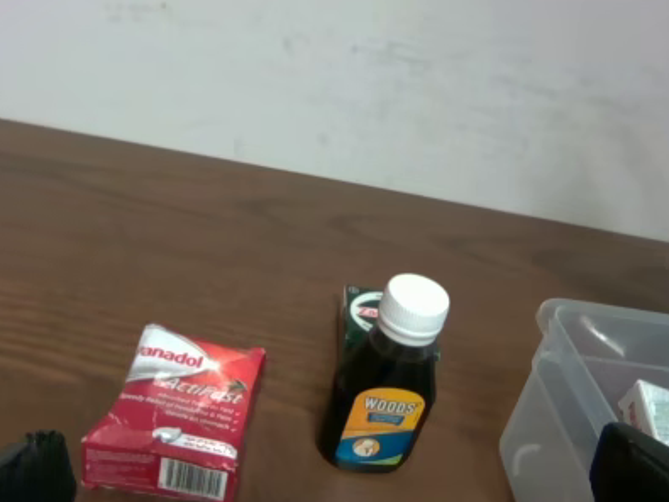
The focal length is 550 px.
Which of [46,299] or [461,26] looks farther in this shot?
[461,26]

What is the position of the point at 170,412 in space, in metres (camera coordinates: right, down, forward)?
(-0.077, 0.076, 0.253)

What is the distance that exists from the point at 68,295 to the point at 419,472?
25.2cm

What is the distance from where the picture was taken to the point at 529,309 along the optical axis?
475 mm

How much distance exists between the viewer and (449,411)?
0.349 metres

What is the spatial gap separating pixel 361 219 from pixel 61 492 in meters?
0.471

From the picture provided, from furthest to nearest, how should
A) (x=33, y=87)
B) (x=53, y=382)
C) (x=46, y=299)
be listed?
(x=33, y=87), (x=46, y=299), (x=53, y=382)

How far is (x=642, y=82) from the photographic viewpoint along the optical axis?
56.0cm

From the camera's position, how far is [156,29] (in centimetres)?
52.6

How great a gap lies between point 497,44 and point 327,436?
1.376 ft

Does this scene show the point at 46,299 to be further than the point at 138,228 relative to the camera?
No

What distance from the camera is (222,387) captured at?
27.4 centimetres

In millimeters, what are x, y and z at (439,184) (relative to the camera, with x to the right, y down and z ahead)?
(116, -74, 616)

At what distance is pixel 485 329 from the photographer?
436mm

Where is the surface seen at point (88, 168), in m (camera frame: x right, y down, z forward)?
(-0.236, -0.079, 0.522)

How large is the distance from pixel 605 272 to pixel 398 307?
1.333 feet

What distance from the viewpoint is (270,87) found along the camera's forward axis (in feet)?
1.826

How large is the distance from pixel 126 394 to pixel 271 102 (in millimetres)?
380

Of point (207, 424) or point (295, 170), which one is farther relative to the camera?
point (295, 170)

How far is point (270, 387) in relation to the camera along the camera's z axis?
33.3cm

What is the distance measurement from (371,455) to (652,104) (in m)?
0.491

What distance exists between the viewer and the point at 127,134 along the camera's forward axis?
1.909ft

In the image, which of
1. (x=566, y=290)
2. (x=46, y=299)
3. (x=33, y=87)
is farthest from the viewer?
(x=33, y=87)
